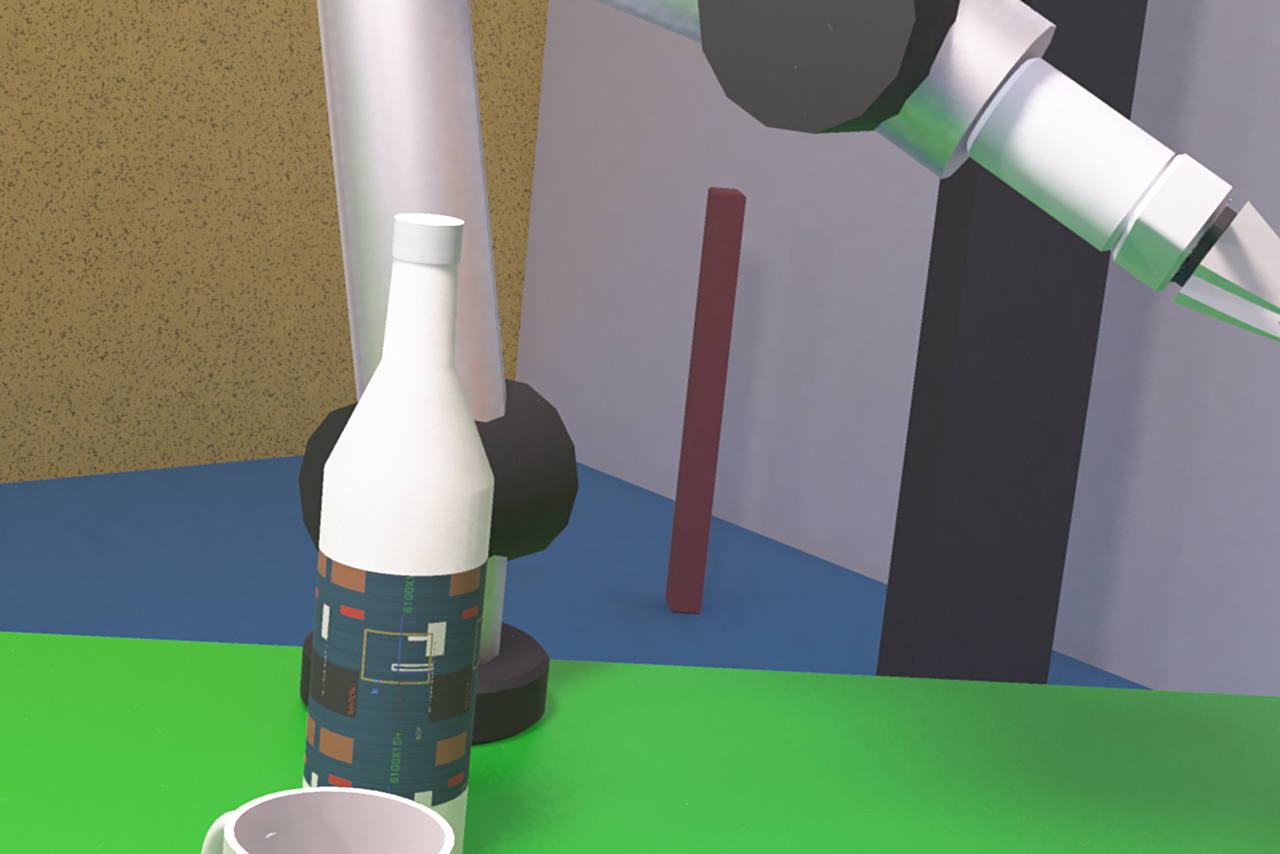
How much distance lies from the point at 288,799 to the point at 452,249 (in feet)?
0.827

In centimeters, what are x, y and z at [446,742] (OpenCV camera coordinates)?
(-8.7, 14.2, 99.7)

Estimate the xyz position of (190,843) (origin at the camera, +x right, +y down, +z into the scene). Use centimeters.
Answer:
(-20.9, 19.4, 103.1)

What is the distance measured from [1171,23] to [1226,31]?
0.328ft

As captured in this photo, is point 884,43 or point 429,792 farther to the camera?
point 429,792

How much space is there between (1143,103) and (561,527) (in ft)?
7.823

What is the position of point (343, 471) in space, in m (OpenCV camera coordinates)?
(-0.130, 0.019, 0.970)

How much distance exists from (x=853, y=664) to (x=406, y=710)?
2511 mm

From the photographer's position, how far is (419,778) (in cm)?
99.2

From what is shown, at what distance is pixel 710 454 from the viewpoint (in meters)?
3.547

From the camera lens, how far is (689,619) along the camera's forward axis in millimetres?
3583

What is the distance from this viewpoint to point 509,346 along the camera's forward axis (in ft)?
15.207

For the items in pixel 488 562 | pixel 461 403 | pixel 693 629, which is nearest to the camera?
pixel 461 403

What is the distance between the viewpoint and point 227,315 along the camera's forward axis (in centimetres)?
417.8

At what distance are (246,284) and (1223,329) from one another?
72.46 inches

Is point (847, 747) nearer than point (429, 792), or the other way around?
point (429, 792)

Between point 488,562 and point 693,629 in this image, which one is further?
point 693,629

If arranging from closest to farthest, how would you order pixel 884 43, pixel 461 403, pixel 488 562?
pixel 884 43
pixel 461 403
pixel 488 562

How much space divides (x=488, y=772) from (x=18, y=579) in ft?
8.079

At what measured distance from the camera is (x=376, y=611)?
38.21 inches

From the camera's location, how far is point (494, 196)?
4.518 meters

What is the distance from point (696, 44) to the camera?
4.163 m

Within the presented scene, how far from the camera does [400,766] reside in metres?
0.987
